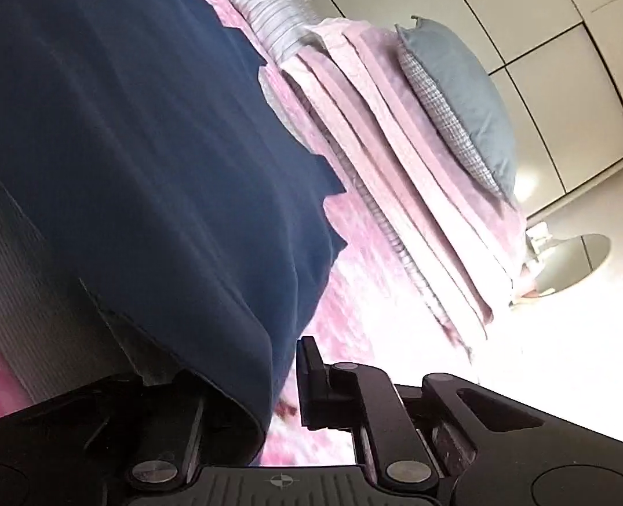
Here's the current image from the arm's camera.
Q1. Work out how far the surface at (374, 104) is from the surface at (450, 259).
A1. Approx. 360 millimetres.

Q2. Depth to the surface at (450, 259), please.
A2. Approx. 890 millimetres.

Q3. How far is the surface at (374, 104) from where the picture was taken?
A3. Approx. 809 millimetres.

Q4. distance camera the surface at (403, 135)
A4. Approx. 814 millimetres.

Q5. Quick one: depth of the surface at (375, 452)?
A5. Approx. 62 millimetres.

Q6. distance from camera to the surface at (394, 88)?
A6. Approx. 805 millimetres.

Q7. is the surface at (485, 28) more distant from the lens than the surface at (390, 116)
A7. Yep.

Q8. What's the length of the vector from the surface at (375, 452) to the surface at (394, 88)?
A8. Approx. 839 millimetres.

